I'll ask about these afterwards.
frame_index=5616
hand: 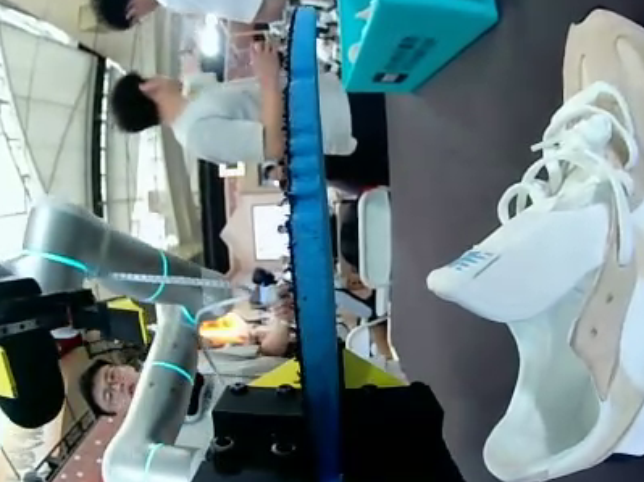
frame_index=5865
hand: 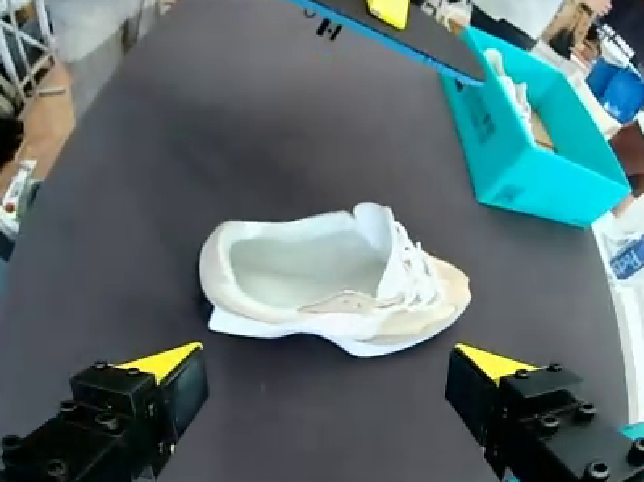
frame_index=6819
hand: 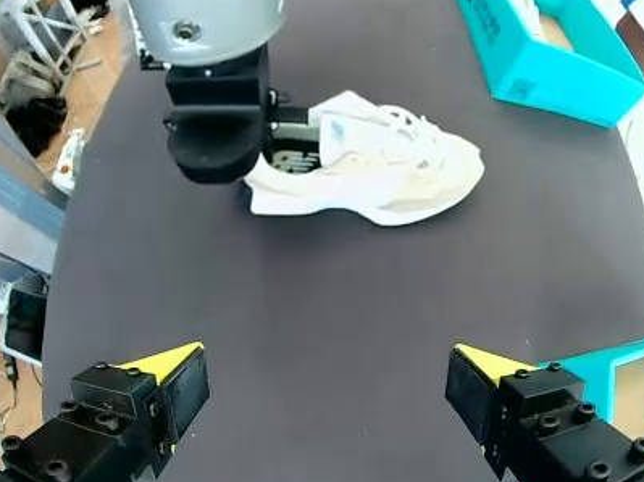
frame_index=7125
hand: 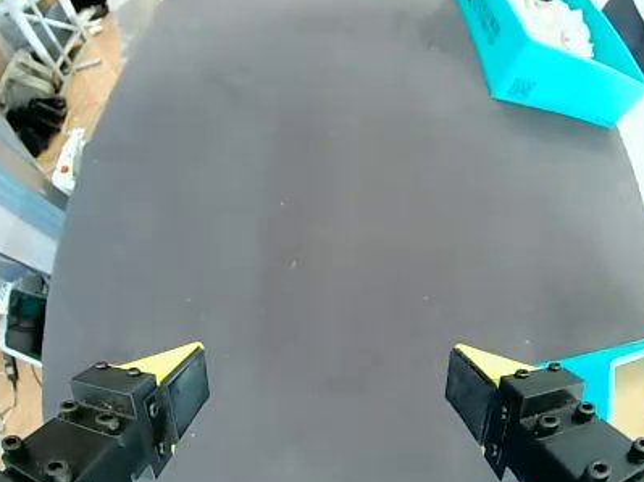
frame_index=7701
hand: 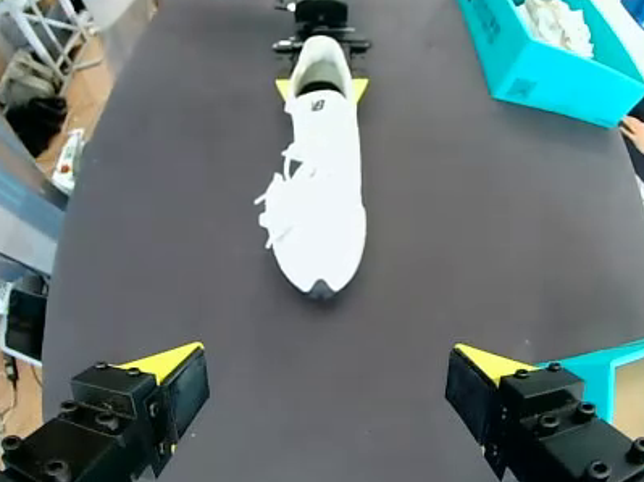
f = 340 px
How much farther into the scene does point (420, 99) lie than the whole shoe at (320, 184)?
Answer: About 0.13 m
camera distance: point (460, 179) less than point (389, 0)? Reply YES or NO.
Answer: YES
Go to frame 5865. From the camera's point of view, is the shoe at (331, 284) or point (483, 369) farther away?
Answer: The shoe at (331, 284)
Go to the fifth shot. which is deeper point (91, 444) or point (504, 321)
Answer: Point (504, 321)
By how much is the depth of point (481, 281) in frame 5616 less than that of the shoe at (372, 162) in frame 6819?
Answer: 0.22 m
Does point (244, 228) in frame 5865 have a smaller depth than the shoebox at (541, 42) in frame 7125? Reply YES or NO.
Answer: YES
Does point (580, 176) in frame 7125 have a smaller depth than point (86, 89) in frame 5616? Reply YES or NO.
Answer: YES
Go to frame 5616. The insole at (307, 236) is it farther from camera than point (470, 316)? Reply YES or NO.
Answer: NO
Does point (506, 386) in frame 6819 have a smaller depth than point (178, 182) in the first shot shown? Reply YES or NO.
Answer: YES
